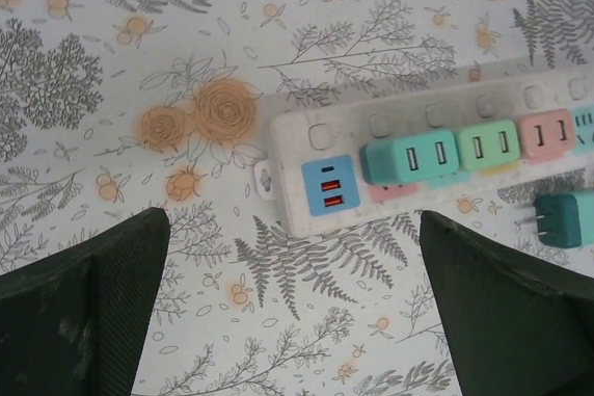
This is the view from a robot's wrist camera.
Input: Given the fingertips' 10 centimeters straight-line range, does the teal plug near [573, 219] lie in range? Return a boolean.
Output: false
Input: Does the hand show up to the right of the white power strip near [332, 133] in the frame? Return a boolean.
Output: false
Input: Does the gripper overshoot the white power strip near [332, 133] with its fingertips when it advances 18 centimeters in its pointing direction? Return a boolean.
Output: true
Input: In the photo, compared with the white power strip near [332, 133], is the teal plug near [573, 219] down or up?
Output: down
